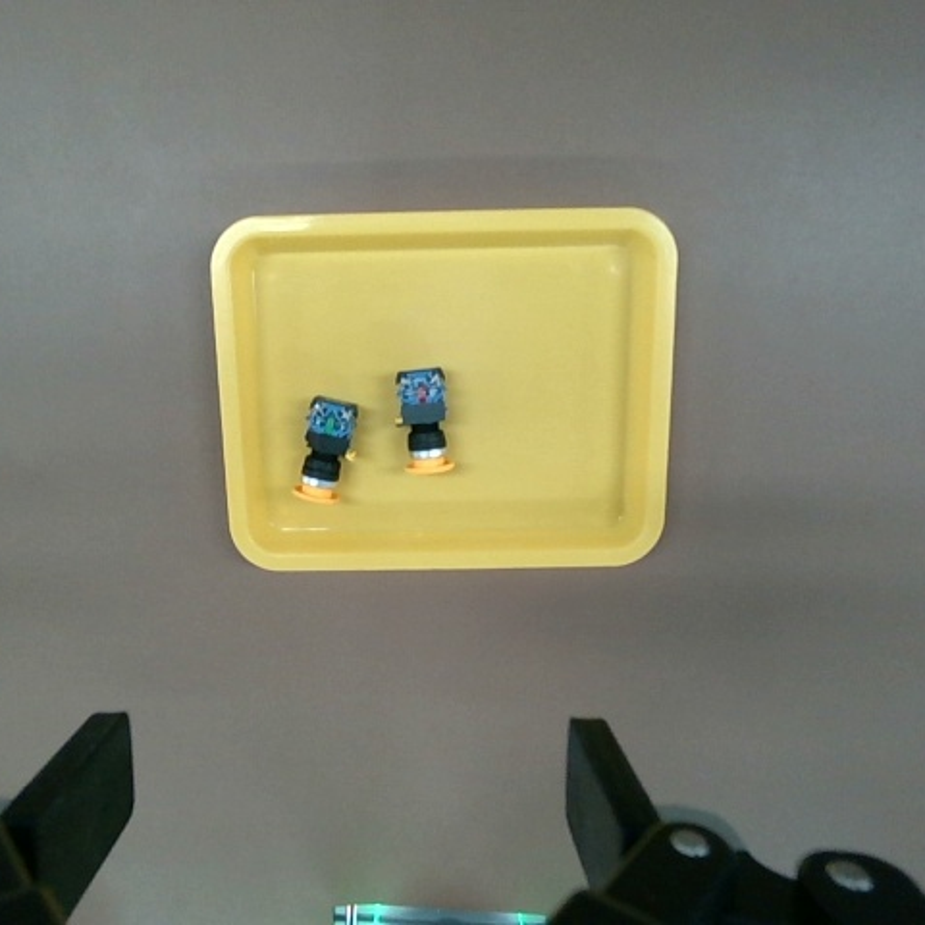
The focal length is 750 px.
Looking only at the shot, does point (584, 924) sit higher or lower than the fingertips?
lower
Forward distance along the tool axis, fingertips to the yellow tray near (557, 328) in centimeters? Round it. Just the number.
41
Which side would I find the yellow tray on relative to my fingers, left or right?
right
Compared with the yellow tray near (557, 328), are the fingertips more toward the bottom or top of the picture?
bottom
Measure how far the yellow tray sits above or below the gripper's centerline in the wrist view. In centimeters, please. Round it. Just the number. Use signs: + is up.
12
